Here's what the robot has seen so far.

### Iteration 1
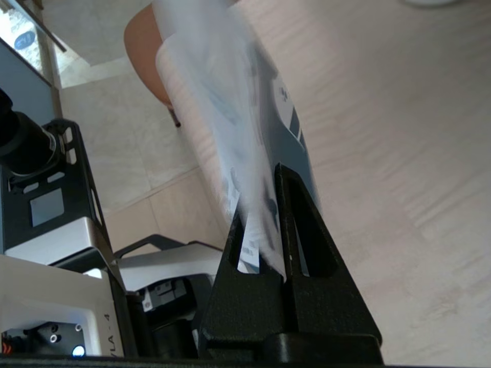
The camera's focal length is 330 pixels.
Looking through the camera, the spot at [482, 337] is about two hundred eight millimetres away.
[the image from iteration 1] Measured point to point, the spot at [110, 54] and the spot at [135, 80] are two hundred eighty millimetres apart.

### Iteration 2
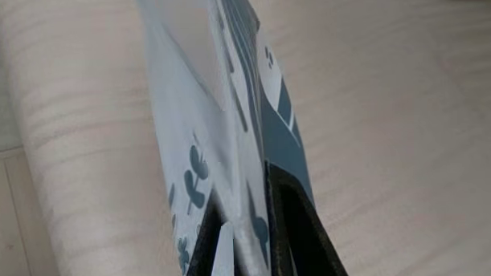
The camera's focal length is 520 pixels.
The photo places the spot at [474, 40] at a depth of three hundred sixty-two millimetres.

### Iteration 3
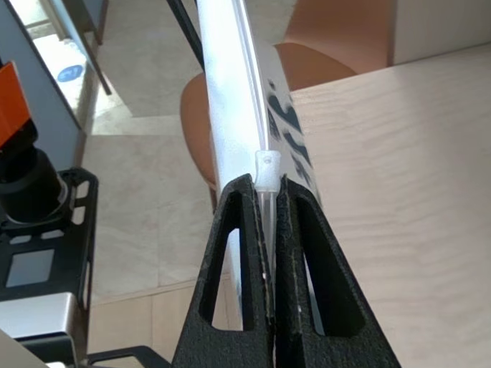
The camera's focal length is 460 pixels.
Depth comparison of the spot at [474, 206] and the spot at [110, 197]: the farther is the spot at [110, 197].
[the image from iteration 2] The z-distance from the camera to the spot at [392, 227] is two hundred seventy-seven millimetres.
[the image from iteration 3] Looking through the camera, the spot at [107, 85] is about one thousand nine hundred twenty millimetres away.
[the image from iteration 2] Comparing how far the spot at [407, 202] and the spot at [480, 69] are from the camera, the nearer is the spot at [407, 202].
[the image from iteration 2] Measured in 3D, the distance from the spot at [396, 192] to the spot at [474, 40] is one hundred thirty-seven millimetres.
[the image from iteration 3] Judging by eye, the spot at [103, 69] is two thousand two hundred thirty millimetres from the camera.
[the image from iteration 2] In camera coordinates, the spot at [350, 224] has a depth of two hundred seventy-four millimetres.
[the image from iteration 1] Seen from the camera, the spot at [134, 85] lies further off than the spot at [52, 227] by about one thousand eleven millimetres.
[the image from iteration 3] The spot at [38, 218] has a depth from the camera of six hundred ten millimetres.
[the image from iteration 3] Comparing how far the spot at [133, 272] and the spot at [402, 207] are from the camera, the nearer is the spot at [402, 207].
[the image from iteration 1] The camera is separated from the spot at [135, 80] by one thousand five hundred twenty-eight millimetres.
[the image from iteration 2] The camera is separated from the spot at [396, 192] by two hundred eighty-nine millimetres.
